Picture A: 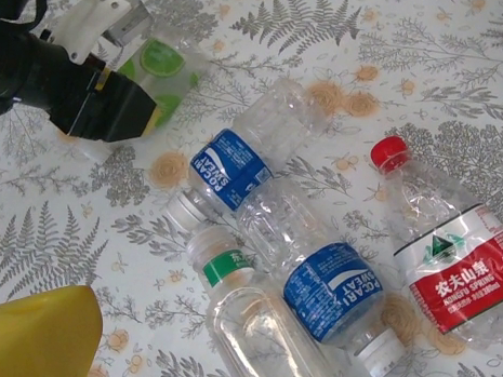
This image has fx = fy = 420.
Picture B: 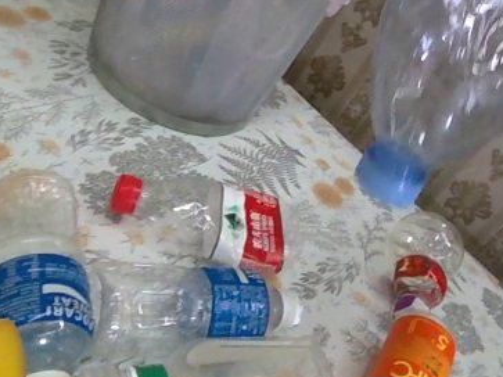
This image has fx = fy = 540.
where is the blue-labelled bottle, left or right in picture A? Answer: right
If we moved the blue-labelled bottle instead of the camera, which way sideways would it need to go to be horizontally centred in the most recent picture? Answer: right
